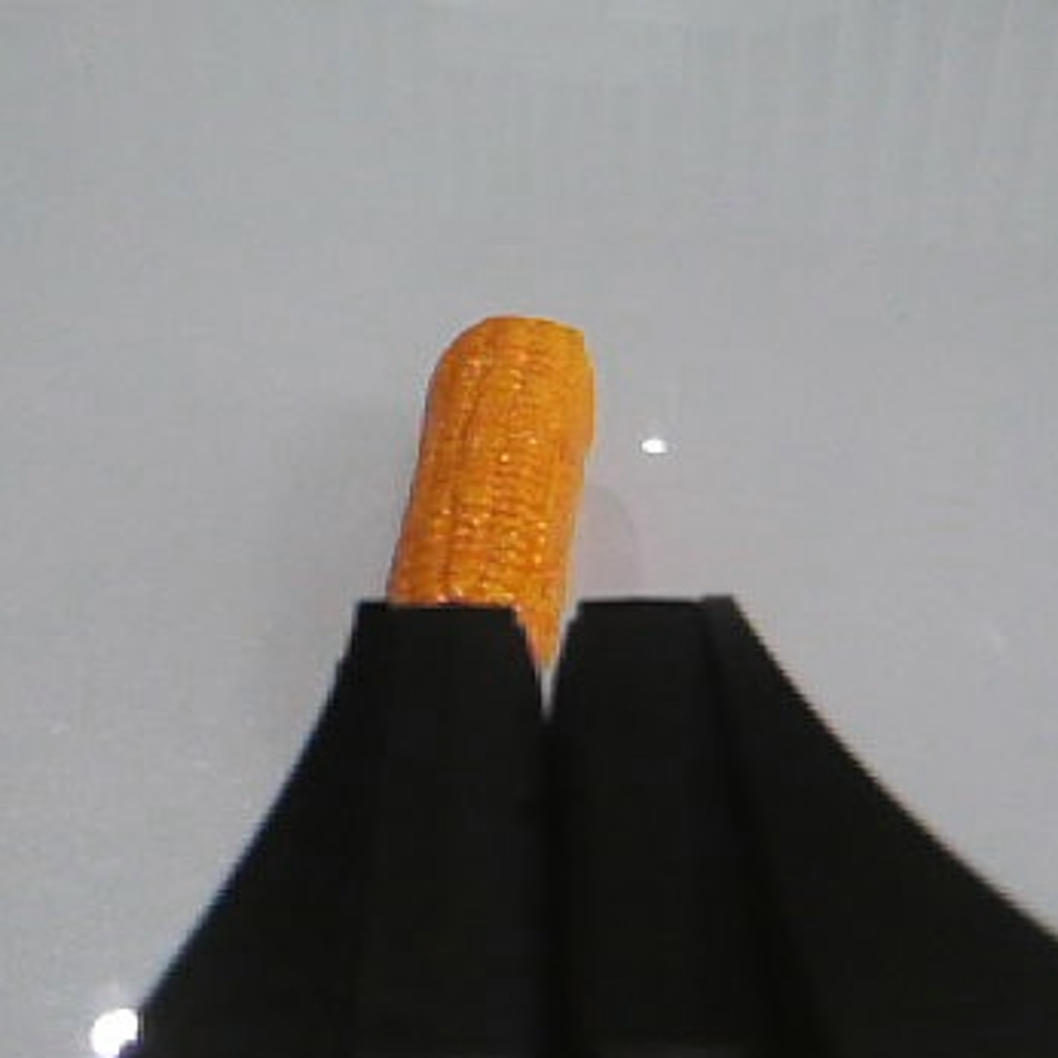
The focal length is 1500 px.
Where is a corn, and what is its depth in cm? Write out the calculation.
Location: (496, 463)
Opposite edges: (417, 470), (582, 504)
Apparent size = sqrt((582 - 417)^2 + (504 - 470)^2) = 168 px
Physical size: about 4.1 cm
Distance from the camera = focal length * physical size / apparent size = 1500 * 4.1 / 168 = 36.6 cm
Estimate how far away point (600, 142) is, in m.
0.608
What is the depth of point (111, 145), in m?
0.594
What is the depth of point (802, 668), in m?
0.350
